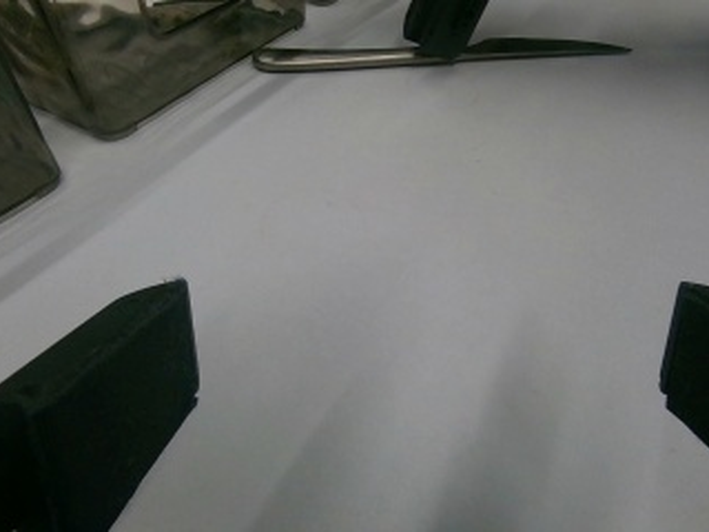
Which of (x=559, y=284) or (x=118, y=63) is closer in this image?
(x=559, y=284)

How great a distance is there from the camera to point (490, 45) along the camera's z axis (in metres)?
0.278

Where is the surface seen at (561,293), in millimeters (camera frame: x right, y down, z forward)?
(75, 10, 169)

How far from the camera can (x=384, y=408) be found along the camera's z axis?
0.458ft

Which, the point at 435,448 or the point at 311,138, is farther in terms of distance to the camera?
the point at 311,138

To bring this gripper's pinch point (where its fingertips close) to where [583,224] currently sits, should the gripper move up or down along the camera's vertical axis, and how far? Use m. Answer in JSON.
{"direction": "up", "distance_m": 0.024}

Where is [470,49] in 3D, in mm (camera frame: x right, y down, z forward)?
(67, -125, 274)

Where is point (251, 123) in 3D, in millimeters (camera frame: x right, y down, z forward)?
(-47, -66, 226)

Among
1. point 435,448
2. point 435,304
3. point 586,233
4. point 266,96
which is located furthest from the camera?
point 266,96

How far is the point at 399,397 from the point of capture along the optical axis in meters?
0.142

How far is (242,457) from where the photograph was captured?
0.130 meters

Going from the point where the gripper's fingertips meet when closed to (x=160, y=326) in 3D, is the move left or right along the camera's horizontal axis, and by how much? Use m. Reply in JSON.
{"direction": "left", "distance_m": 0.046}

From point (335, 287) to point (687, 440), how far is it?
0.118m

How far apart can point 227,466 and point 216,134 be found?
146mm

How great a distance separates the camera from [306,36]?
283 millimetres

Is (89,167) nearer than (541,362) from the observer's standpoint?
No

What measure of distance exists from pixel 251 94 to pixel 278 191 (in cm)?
7.3

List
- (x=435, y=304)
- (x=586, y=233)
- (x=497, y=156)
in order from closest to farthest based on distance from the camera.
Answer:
(x=435, y=304) < (x=586, y=233) < (x=497, y=156)

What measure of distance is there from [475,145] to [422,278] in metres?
0.087

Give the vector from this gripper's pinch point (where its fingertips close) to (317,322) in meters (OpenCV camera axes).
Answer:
(-0.029, 0.011, 0.045)

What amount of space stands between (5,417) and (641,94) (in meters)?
0.310

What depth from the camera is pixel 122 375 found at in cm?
6.9

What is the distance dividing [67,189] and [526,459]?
190 millimetres

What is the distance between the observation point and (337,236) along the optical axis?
7.19 inches

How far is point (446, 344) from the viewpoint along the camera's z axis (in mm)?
154

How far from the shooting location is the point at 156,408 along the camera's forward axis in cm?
7.6

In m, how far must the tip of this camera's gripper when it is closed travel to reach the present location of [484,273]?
0.068
